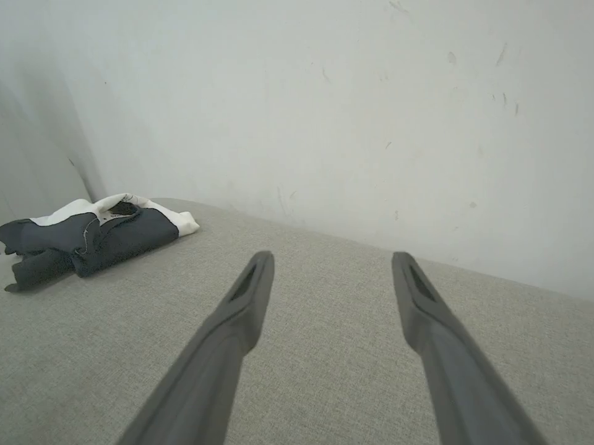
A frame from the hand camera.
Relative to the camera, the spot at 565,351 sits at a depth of 10.0 inches.
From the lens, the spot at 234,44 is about 23.0 inches away.
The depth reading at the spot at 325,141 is 22.4 inches.
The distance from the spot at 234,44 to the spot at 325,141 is 9.8 inches.
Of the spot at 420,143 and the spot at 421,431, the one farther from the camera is the spot at 420,143.
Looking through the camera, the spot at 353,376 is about 9.6 inches away.
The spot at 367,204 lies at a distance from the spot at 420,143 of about 6.0 inches.
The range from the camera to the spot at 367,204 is 22.8 inches.
